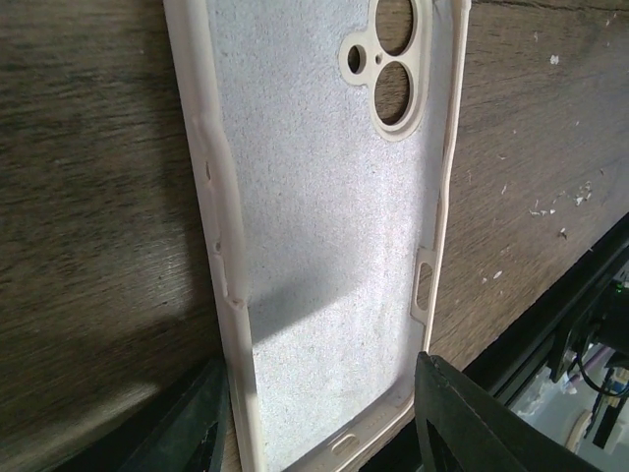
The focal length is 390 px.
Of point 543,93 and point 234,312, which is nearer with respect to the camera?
point 234,312

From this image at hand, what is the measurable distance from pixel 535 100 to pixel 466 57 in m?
0.065

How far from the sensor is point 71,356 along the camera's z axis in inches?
2.83

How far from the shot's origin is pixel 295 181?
0.308ft

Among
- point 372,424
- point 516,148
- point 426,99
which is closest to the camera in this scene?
point 426,99

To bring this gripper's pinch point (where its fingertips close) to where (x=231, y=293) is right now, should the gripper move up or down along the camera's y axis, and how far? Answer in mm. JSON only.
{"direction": "up", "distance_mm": 22}

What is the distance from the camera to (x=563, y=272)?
0.297m

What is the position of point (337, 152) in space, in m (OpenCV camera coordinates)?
(0.005, -0.022, 0.100)

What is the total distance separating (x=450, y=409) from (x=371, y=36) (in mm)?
85

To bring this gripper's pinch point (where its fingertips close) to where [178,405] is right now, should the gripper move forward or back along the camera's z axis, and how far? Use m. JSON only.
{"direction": "back", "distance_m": 0.028}

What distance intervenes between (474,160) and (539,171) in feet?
0.238

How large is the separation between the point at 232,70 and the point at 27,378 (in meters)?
0.068

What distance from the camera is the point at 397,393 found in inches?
6.31

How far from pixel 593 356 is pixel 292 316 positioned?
1.492ft

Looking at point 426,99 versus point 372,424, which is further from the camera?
point 372,424

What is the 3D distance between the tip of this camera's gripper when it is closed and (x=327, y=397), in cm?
4.0

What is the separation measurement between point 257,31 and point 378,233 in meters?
0.067

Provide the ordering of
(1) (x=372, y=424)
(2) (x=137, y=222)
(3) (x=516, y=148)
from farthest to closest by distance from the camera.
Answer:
(3) (x=516, y=148) → (1) (x=372, y=424) → (2) (x=137, y=222)

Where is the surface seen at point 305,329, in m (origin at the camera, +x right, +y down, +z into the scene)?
(-0.004, 0.026, 0.113)

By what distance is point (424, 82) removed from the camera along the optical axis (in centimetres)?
11.4

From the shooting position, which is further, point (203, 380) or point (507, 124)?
point (507, 124)

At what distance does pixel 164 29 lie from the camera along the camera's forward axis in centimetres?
6.5

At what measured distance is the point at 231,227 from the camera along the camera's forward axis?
8.4 cm

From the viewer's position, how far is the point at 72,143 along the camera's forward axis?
0.062 metres

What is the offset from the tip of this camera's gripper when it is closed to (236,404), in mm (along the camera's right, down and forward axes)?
(-22, 9, 7)

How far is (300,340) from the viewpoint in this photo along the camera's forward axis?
0.370ft

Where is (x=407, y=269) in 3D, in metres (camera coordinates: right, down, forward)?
(0.032, 0.011, 0.139)
